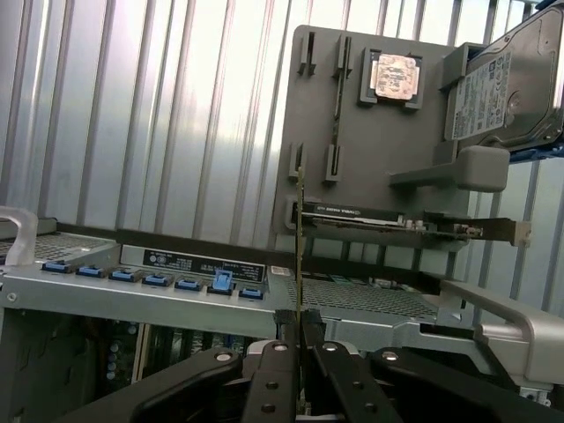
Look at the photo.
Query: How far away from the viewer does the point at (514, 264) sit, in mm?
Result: Looks like 384 millimeters.
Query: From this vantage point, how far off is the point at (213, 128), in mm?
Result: About 357 millimeters from the camera.
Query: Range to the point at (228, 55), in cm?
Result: That's 35.7 centimeters.
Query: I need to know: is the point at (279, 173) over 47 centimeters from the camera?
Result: No
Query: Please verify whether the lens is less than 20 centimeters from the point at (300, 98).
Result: No
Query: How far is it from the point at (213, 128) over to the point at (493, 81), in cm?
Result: Roughly 25.7 centimeters in a straight line.
